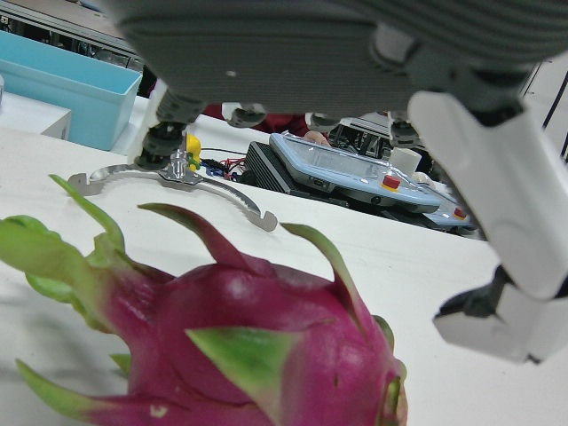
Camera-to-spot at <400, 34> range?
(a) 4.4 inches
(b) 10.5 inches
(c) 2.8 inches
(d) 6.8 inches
(c)
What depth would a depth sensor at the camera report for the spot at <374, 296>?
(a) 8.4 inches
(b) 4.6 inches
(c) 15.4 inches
(c)
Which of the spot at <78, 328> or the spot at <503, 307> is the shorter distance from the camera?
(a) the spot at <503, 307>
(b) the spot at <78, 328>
(a)
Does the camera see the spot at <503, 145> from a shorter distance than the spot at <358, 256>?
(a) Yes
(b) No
(a)
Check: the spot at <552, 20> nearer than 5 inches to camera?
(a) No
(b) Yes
(b)
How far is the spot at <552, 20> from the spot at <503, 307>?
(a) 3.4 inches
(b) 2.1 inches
(b)
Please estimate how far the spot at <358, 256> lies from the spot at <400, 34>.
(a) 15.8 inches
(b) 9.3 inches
(a)
